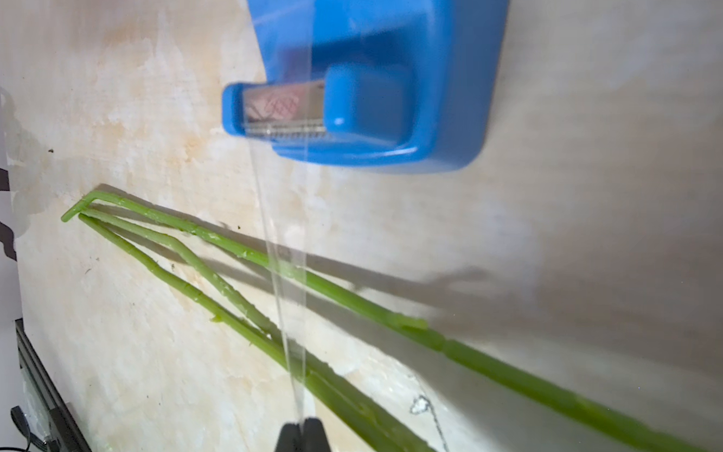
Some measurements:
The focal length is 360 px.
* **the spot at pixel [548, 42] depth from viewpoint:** 8.4 centimetres
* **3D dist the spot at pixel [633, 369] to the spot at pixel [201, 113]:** 16.5 centimetres
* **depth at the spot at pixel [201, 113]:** 15.7 centimetres
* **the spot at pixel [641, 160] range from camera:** 7.8 centimetres
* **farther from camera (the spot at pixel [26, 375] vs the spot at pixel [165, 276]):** The spot at pixel [26, 375]
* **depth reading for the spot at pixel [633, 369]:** 8.2 centimetres
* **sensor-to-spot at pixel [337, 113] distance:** 6.5 centimetres
